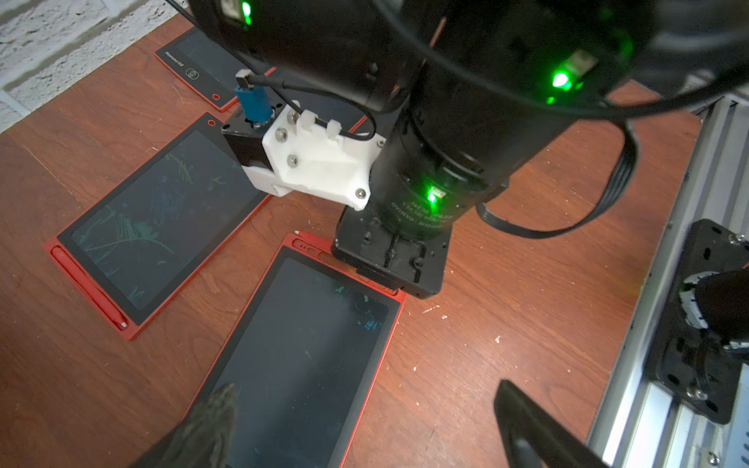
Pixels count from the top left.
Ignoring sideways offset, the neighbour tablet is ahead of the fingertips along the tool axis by 0.20 m.
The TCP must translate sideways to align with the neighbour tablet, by 0.23 m left.
